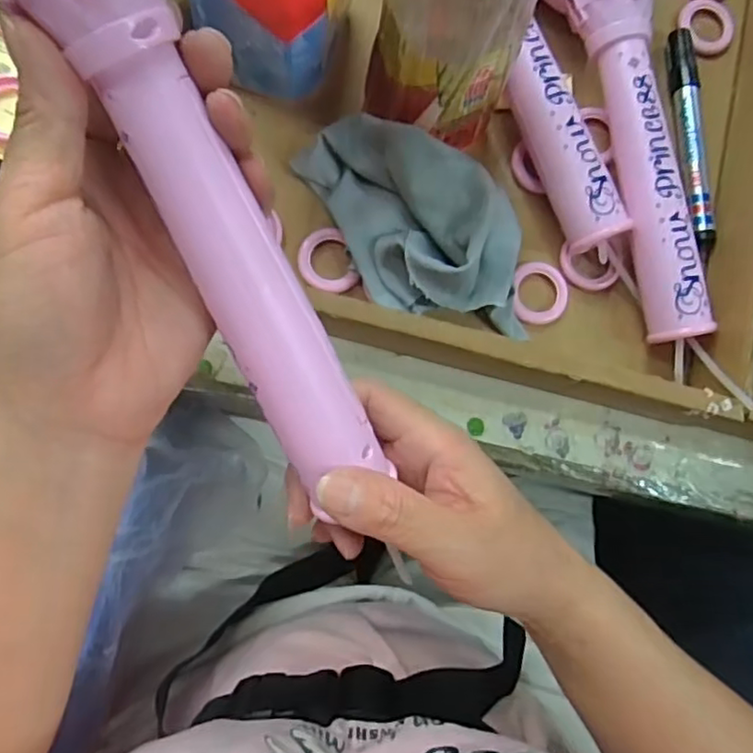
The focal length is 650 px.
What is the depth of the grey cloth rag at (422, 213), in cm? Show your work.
Opposite edges: (369, 115), (505, 336)
Real size parallel to the image plane ≈ 14.4 cm
Apparent size = √((505 - 369)² + (336 - 115)²) = 259 px
Distance = focal length · real size / apparent size = 650 · 14.4 / 259 = 36.1 cm
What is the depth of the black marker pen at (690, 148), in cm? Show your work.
Opposite edges: (675, 28), (707, 265)
Real size parallel to the image plane ≈ 14.8 cm
Apparent size = √((707 - 675)² + (265 - 28)²) = 239 px
Distance = focal length · real size / apparent size = 650 · 14.8 / 239 = 40.3 cm
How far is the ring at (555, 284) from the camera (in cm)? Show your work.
Opposite edges: (540, 261), (540, 325)
Real size parallel to the image plane ≈ 3.8 cm
Apparent size = 325 - 261 = 64 px
Distance = focal length · real size / apparent size = 650 · 3.8 / 64 = 38.6 cm
